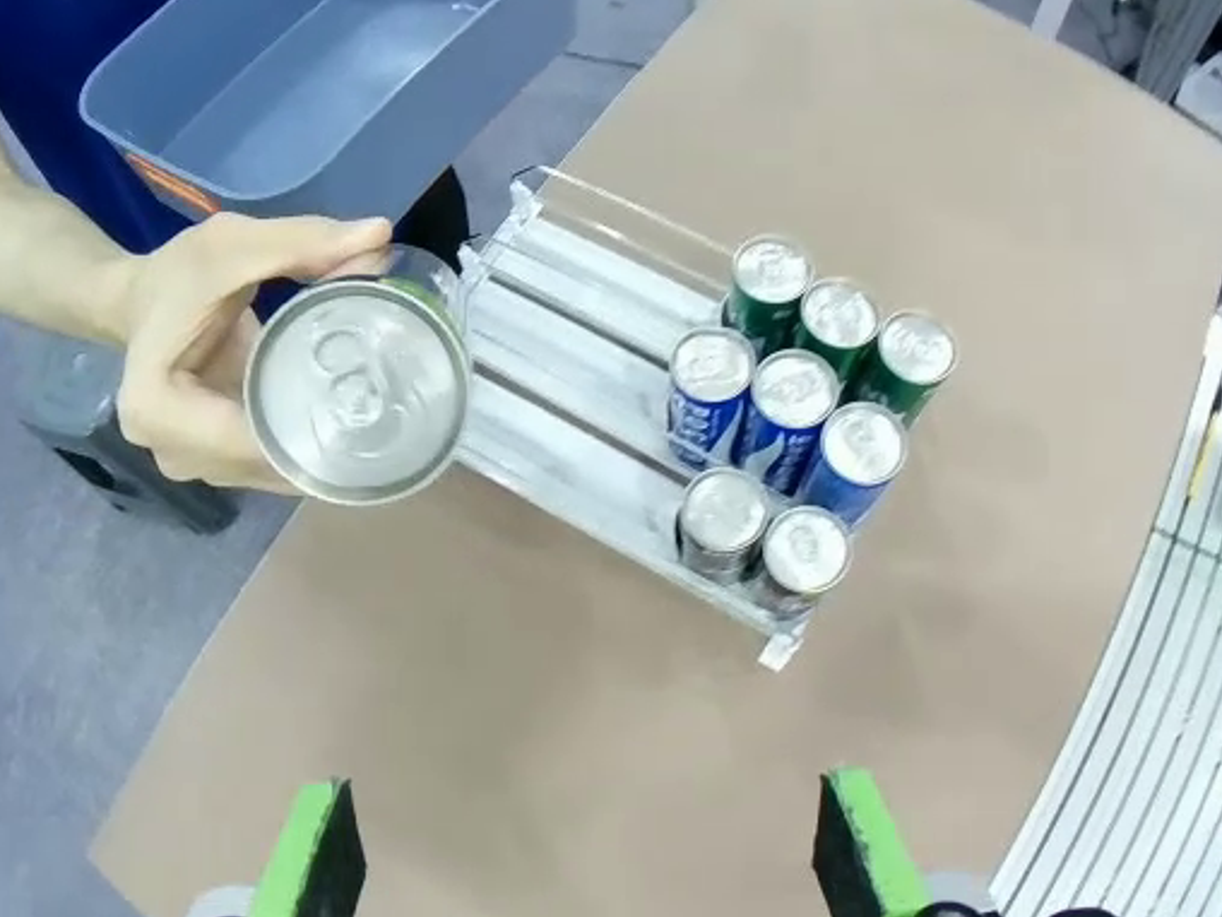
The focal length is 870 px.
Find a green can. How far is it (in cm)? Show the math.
Pixel: (770, 268)
Opposite edges: (732, 285), (799, 306)
Apparent size = sqrt((799 - 732)^2 + (306 - 285)^2) = 70 px
Physical size: about 4.4 cm
Depth = focal length * physical size / apparent size = 870 * 4.4 / 70 = 54.7 cm
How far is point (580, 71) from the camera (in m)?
1.936
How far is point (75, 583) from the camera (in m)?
1.607
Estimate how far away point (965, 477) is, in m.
0.629
